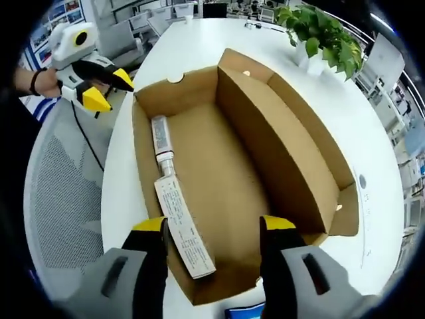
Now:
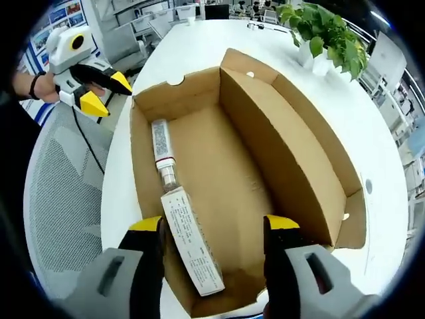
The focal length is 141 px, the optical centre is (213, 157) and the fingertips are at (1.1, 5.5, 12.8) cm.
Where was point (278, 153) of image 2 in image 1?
[273, 149]
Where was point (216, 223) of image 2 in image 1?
[211, 213]
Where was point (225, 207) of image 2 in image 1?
[220, 198]
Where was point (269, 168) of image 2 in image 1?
[264, 163]
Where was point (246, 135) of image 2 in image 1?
[242, 131]
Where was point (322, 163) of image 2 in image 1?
[315, 158]
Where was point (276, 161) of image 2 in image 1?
[271, 156]
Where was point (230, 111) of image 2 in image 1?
[226, 108]
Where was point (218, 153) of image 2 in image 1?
[214, 148]
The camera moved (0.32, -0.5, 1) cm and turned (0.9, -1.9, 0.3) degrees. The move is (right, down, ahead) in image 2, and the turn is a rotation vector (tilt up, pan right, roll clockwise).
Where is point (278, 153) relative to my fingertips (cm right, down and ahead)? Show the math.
Match in image 1: (273, 149)
Lens distortion: small
With the camera's turn undone = (273, 149) rotated by (-0.9, 1.9, -0.3) degrees = (279, 151)
Parallax in y = 151 - 153 = -2 px, too small to triangulate
Depth by eye: about 14.8 cm
Right of the camera: about 7.5 cm
Down from the camera: about -0.5 cm
From the fingertips = (right, down, depth) - fingertips = (7.5, -0.5, 14.8) - (1.1, 5.5, 12.8) = (6.4, -6.0, 2.0) cm
Between the fingers? no
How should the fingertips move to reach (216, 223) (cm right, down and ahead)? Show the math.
Match in image 1: (211, 213)
Lens distortion: small
With the camera's turn undone = (211, 213) rotated by (-0.9, 1.9, -0.3) degrees = (216, 216)
Parallax in y = 216 - 223 = -7 px, too small to triangulate
Depth by eye: about 17.8 cm
Right of the camera: about 0.5 cm
Down from the camera: about 9.0 cm
From the fingertips = (right, down, depth) - fingertips = (0.5, 9.0, 17.8) - (1.1, 5.5, 12.8) = (-0.6, 3.5, 5.0) cm
Between the fingers? no
